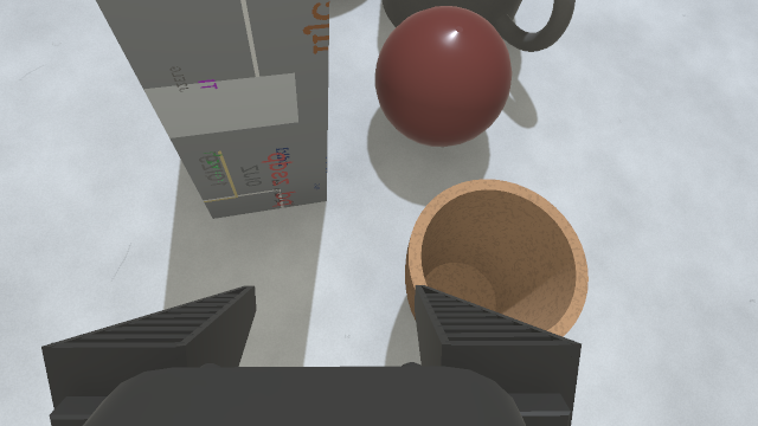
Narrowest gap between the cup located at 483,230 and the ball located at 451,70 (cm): 4.0
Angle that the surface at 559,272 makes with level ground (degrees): 84
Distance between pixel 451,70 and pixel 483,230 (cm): 7.0
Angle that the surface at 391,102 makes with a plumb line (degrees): 7
